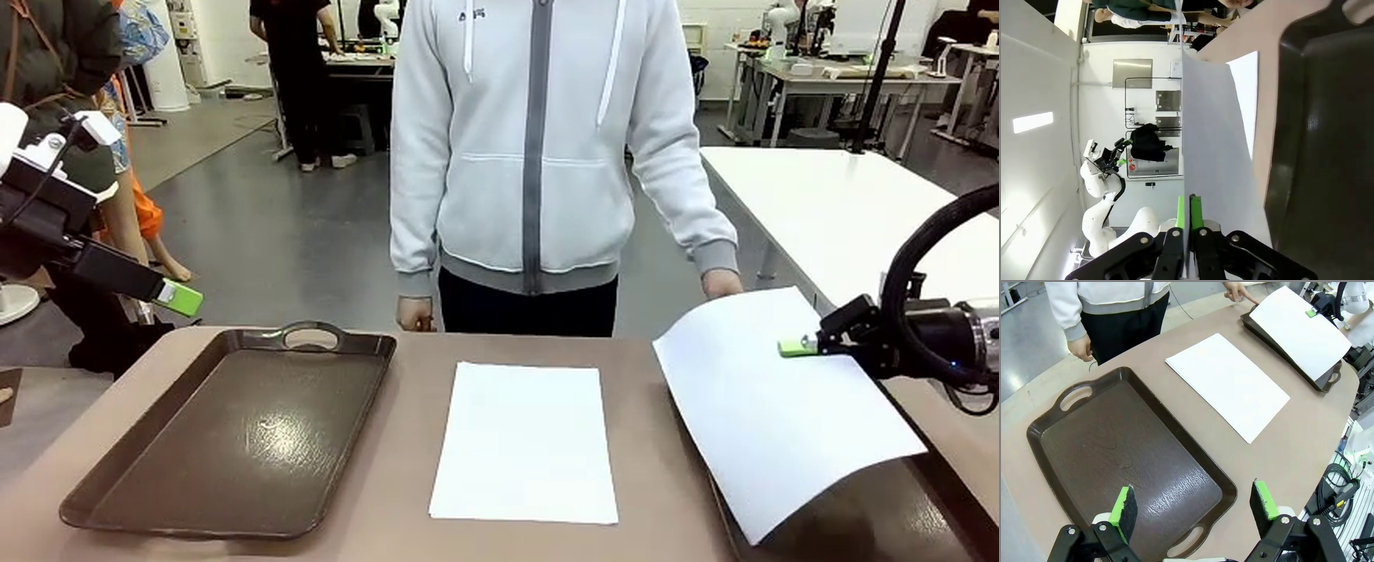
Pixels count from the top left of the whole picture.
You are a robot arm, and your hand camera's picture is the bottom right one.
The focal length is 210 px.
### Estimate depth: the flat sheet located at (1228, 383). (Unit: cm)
53.2 cm

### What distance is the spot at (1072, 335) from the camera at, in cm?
51.9 cm

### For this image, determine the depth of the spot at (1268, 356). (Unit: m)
0.611 m

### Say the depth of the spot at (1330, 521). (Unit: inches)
21.2 in

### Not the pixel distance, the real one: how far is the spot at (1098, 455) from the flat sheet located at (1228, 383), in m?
0.359 m

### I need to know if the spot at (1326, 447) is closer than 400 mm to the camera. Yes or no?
No

